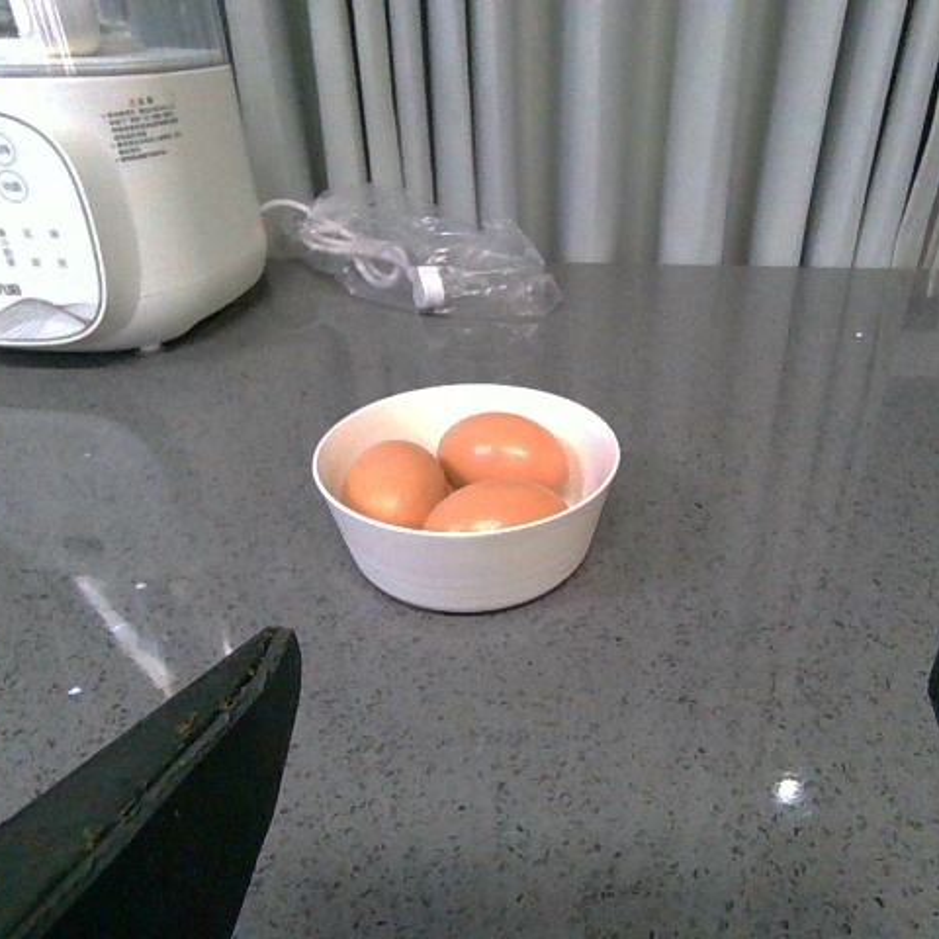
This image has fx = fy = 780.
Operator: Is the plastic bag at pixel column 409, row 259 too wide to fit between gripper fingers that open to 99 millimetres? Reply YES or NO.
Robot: NO.
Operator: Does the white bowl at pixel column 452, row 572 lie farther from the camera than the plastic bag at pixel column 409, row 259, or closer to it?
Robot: Closer.
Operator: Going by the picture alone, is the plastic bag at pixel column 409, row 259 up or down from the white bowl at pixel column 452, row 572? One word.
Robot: Up.
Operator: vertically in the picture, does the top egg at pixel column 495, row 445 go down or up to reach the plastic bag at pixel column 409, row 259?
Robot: Up.
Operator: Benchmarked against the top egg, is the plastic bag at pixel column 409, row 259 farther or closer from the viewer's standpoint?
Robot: Farther.
